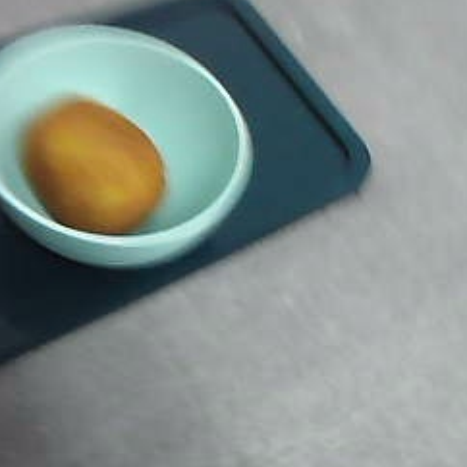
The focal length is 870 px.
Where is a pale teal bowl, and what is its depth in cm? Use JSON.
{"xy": [116, 66], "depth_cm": 43.3}
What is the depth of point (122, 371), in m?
0.407
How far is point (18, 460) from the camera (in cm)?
37.5
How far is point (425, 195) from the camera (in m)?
0.508
